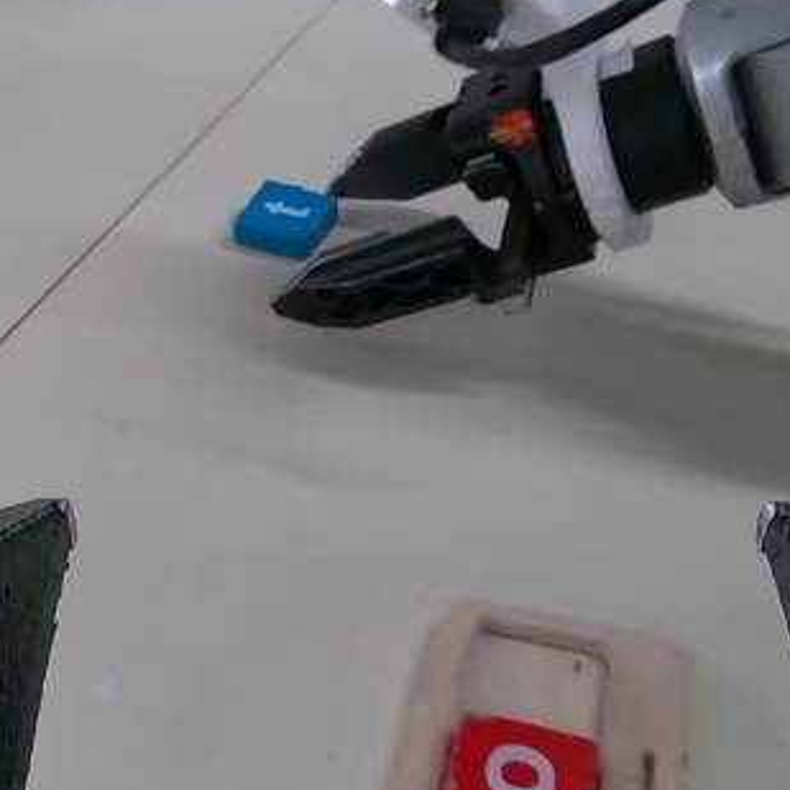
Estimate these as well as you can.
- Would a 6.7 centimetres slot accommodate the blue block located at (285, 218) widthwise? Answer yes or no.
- Yes.
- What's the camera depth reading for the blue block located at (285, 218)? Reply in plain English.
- About 36.6 centimetres from the camera.
